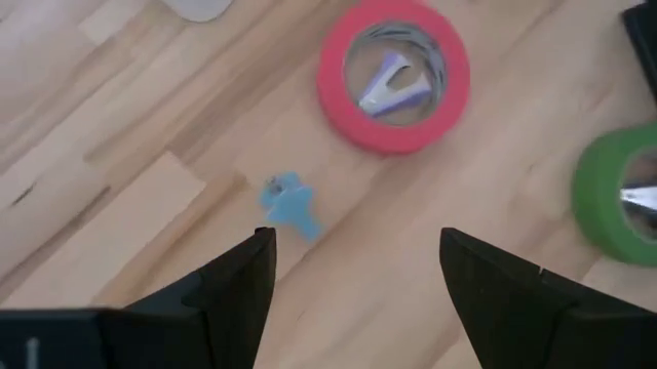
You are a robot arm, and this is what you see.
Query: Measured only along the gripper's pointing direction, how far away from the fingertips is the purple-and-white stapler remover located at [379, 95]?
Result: 0.177 m
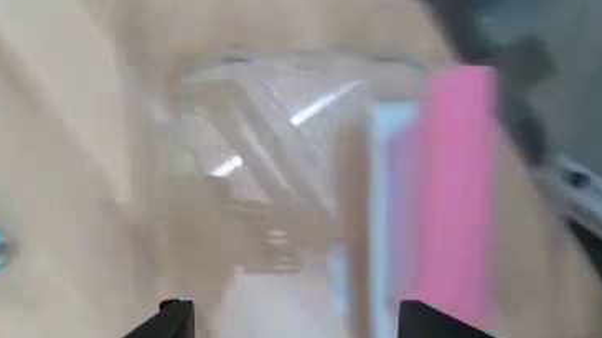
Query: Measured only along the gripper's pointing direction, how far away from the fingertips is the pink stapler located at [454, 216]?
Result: 0.117 m
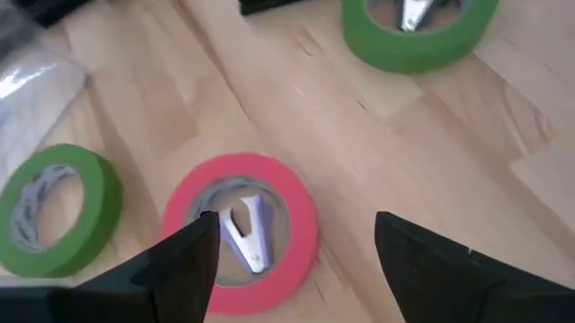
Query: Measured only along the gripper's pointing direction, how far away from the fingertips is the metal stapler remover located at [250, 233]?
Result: 0.111 m
